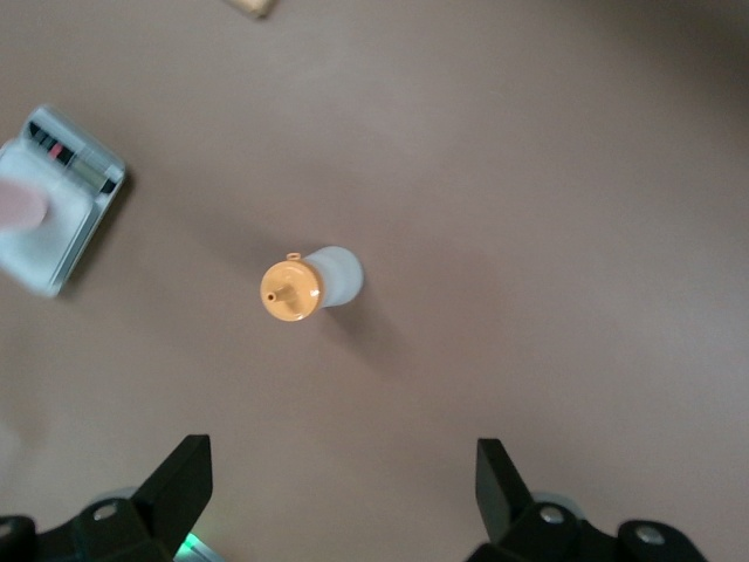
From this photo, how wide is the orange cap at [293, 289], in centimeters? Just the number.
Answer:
5.3
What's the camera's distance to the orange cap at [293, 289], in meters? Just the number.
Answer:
0.386
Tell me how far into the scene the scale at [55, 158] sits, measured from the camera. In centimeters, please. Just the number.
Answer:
56.7
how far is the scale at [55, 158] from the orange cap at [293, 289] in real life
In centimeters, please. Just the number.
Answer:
41.5
